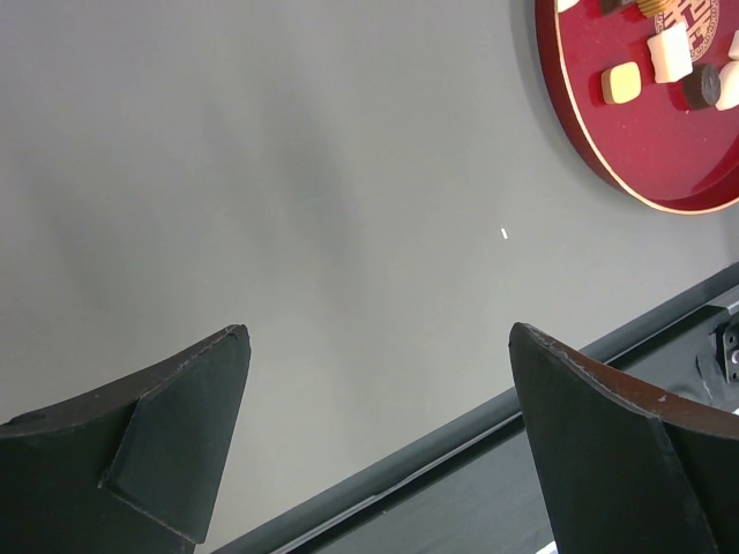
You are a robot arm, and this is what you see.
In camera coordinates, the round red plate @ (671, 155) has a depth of 363 millimetres.
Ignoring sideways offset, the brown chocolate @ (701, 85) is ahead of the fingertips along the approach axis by 254 millimetres.
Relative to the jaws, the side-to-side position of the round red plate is 238 millimetres to the right.
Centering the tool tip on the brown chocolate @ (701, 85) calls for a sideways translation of 247 millimetres to the right.
